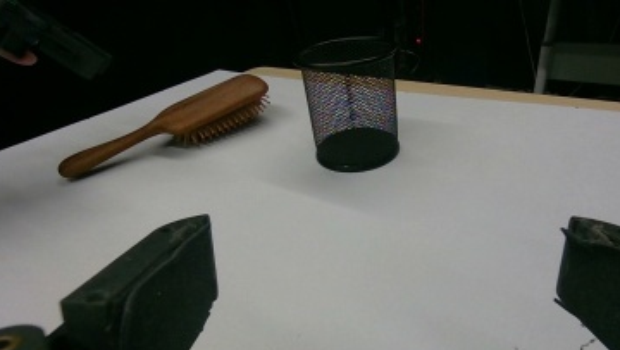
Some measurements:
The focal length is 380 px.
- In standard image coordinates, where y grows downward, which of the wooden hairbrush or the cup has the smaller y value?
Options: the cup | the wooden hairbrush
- the cup
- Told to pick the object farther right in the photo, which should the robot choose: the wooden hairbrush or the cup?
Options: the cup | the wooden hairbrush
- the cup
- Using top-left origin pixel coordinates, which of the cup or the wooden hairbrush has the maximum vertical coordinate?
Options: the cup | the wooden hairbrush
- the wooden hairbrush
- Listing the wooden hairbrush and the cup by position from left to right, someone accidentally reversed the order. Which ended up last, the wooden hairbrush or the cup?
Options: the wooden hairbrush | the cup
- the wooden hairbrush
